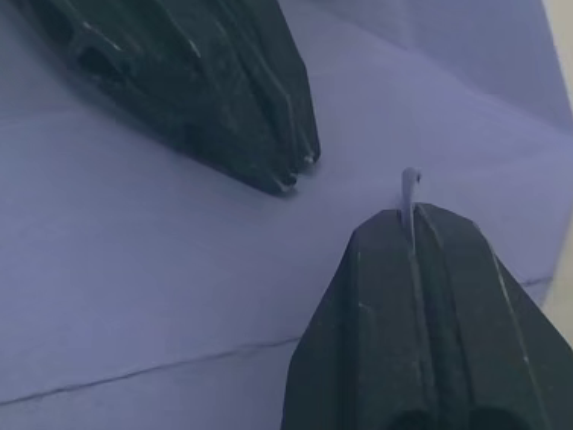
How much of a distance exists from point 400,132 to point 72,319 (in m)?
0.069

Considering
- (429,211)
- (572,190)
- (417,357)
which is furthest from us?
(572,190)

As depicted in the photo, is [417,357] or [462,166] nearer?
[417,357]

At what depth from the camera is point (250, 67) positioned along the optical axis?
9.7 cm

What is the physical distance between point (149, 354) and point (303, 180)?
4.2 cm

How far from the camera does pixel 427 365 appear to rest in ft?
0.200

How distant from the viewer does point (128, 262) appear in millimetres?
103

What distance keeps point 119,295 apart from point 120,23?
4.3 centimetres

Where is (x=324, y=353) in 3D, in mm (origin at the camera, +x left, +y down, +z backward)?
(-4, 15, -66)

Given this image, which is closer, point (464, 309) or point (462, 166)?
point (464, 309)

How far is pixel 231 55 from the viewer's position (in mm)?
95

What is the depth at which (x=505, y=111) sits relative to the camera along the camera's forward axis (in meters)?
0.127

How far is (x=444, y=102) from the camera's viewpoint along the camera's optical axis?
0.125 m

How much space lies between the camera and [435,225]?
0.080m

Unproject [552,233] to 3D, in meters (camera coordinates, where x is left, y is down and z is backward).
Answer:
(-0.054, 0.004, -0.115)

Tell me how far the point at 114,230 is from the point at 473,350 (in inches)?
2.64

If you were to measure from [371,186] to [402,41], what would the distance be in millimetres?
39

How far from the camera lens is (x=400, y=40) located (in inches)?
5.19

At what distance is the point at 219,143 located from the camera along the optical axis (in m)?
0.101

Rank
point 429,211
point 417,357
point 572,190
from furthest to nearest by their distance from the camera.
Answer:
point 572,190
point 429,211
point 417,357

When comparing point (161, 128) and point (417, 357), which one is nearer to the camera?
point (417, 357)

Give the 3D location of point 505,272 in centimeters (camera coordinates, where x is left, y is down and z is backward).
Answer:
(-2.7, 0.7, -7.1)

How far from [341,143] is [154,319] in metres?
0.048
